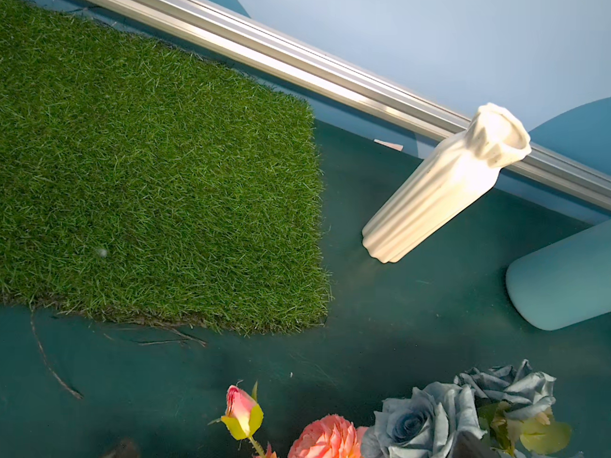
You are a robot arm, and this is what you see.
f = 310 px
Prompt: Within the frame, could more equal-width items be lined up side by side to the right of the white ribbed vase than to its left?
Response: no

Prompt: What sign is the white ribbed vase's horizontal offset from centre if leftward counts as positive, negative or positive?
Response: negative

